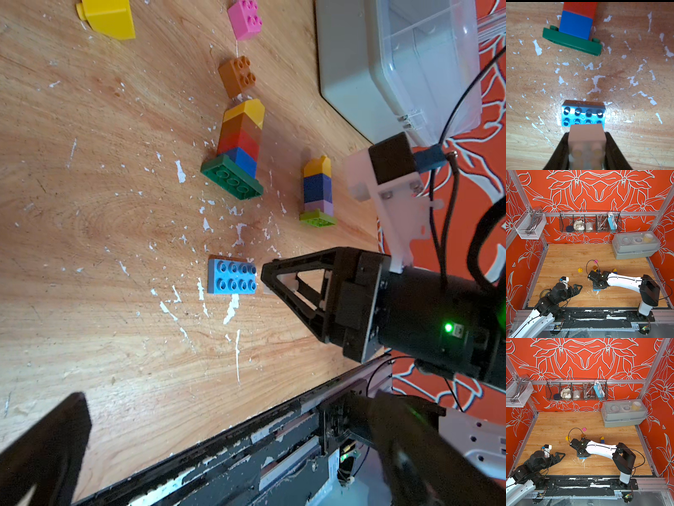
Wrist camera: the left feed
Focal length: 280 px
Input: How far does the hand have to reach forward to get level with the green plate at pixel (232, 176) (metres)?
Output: About 0.218 m
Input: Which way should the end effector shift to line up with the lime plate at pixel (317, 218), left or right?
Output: Right
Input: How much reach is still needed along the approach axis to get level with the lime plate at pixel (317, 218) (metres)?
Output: About 0.327 m
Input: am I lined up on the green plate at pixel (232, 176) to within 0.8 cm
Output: No
